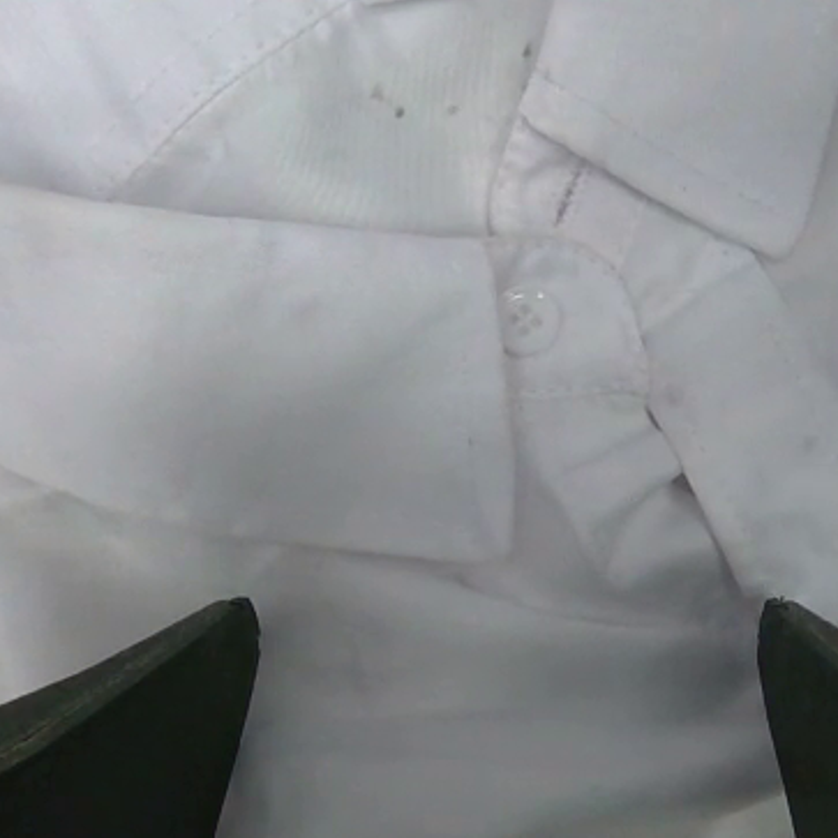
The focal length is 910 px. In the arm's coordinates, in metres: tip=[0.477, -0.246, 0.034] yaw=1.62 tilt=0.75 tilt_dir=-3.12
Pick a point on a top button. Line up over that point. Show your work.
Top button: pixel (532, 315)
Going straight down, the gripper lands at: (503, 626)
Error right in the picture ≈ 0.006 m
Error up in the picture ≈ 0.051 m
Picture right, in the arm's axes = (cos(yaw), sin(yaw)) = (cos(1.62), sin(1.62)) = (-0.049, 0.999)
Picture up, in the arm's axes = (-sin(yaw), cos(yaw)) = (-0.999, -0.049)
Move = error right × picture right + error up × picture up = 0.006 × (-0.049, 0.999) + 0.051 × (-0.999, -0.049) = (-0.051, 0.003) m
Goal = tip + move = (0.477, -0.246) + (-0.051, 0.003) = (0.426, -0.243) m
Distance to move = √((-0.051)² + 0.003²) = 0.051 m
Lined up already (within 0.02 m)? 0.051 ≥ 0.02, so no
